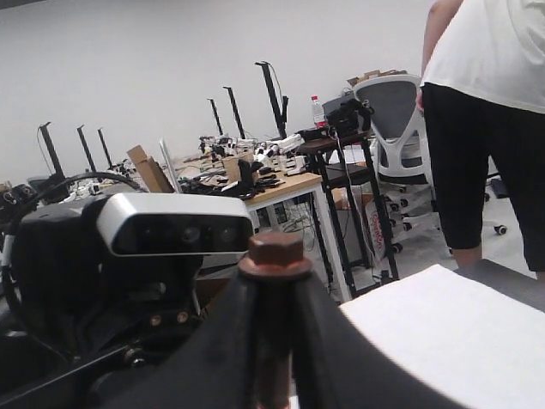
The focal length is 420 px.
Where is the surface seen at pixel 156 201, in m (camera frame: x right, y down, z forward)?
(-0.058, -0.002, 0.210)

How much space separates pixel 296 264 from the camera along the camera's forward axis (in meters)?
0.111

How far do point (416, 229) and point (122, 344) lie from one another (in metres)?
2.708

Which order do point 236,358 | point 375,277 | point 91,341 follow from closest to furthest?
point 236,358 → point 91,341 → point 375,277

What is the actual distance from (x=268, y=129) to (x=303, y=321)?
4465 millimetres

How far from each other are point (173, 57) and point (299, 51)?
1332 mm

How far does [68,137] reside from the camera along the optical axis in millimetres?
4171

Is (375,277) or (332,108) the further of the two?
(375,277)

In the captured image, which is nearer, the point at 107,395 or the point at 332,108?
the point at 107,395

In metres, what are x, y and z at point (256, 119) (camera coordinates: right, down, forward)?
(-0.175, -0.914, 4.459)

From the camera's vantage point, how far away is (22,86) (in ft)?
13.268

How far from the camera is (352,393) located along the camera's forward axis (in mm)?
65

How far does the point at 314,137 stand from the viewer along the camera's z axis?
211.7cm

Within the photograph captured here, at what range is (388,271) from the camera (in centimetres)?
233.9

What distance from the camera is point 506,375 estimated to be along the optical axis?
48.9cm

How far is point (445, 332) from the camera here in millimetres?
591

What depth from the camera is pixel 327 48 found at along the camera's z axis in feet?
14.920

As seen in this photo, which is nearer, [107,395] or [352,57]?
[107,395]

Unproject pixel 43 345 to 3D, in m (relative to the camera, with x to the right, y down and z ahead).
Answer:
(-0.125, 0.077, 0.235)

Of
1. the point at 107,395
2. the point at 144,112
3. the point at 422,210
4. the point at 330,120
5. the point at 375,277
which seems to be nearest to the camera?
the point at 107,395

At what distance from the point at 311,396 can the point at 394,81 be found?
2.288m

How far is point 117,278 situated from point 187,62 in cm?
445.4

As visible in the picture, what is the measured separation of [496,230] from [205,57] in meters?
3.235
